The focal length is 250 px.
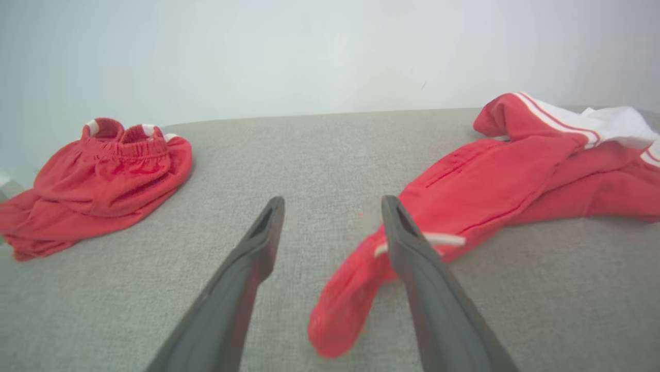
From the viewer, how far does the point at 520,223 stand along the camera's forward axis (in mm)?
213

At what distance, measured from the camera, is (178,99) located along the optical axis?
0.59 m

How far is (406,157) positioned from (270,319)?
225 millimetres

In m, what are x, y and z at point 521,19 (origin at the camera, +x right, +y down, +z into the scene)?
(0.426, -0.399, 0.527)

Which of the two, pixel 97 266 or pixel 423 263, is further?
pixel 97 266

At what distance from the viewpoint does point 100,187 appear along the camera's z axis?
8.44 inches

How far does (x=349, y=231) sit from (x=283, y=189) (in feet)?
0.29

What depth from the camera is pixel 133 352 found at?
0.15m

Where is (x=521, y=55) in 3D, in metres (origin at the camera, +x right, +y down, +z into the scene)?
(0.455, -0.342, 0.571)

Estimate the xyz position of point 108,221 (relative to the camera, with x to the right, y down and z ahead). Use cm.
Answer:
(-20.7, 2.2, 22.3)

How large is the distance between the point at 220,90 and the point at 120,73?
0.743 feet

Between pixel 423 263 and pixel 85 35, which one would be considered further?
pixel 85 35

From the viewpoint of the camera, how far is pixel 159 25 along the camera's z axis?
0.50m

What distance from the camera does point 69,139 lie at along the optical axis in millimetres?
618

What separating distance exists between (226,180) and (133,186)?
0.283ft

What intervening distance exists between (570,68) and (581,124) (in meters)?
0.58

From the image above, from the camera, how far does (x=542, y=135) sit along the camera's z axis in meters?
0.23

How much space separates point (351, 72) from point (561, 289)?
0.55 m

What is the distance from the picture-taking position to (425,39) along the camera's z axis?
21.41 inches

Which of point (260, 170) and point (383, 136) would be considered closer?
point (260, 170)

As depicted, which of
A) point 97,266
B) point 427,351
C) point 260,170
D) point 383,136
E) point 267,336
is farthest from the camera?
point 383,136

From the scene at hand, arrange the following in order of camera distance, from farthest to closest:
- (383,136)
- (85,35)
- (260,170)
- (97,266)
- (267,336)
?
1. (85,35)
2. (383,136)
3. (260,170)
4. (97,266)
5. (267,336)

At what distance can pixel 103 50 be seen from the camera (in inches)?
20.28
